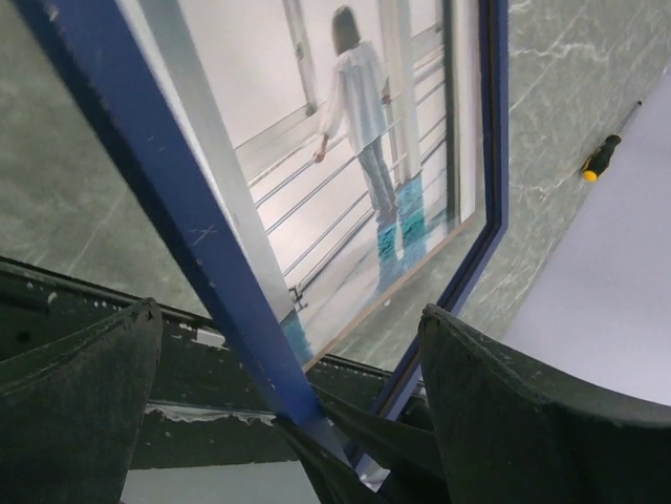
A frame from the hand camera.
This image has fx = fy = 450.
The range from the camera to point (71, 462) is 8.8 centimeters.
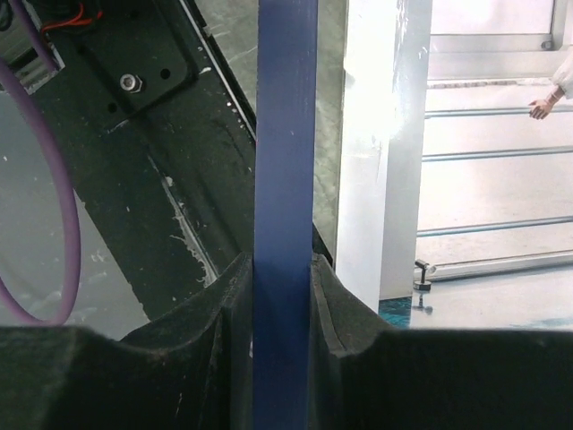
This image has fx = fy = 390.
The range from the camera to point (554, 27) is 20.1 centimeters.
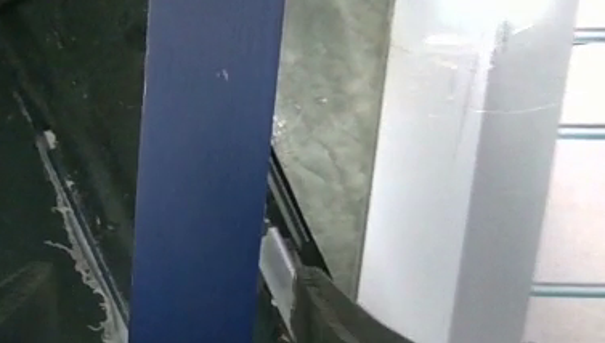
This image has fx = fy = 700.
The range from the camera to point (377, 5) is 20.2 centimeters.
